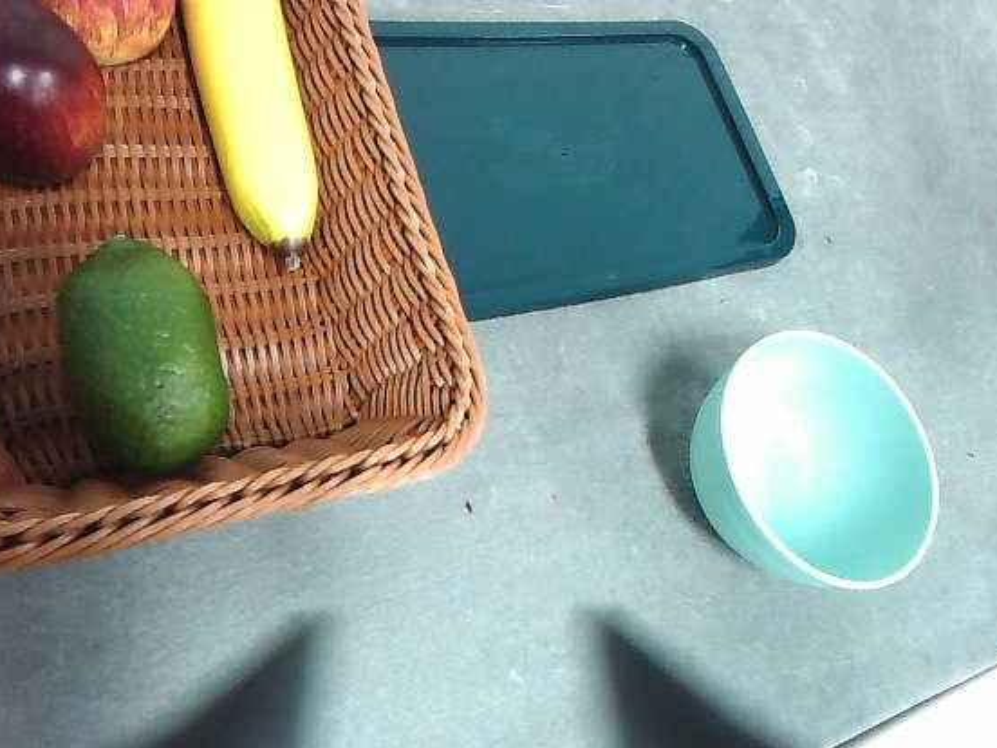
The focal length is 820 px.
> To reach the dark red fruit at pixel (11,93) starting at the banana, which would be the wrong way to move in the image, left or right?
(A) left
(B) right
B
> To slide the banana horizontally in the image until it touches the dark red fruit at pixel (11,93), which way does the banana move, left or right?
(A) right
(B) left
B
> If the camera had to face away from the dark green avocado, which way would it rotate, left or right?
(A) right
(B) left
A
